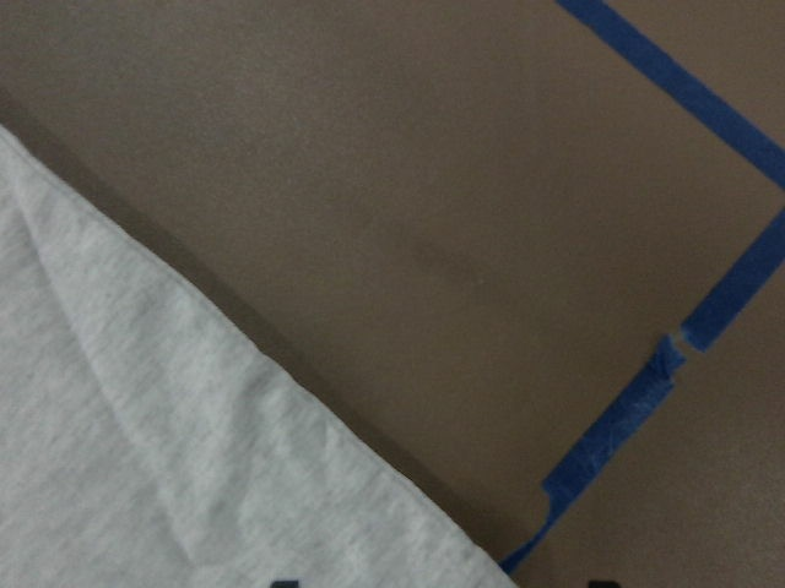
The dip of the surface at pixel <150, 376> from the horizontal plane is 0 degrees.
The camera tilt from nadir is 8 degrees.
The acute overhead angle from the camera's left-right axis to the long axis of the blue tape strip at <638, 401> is 48 degrees.
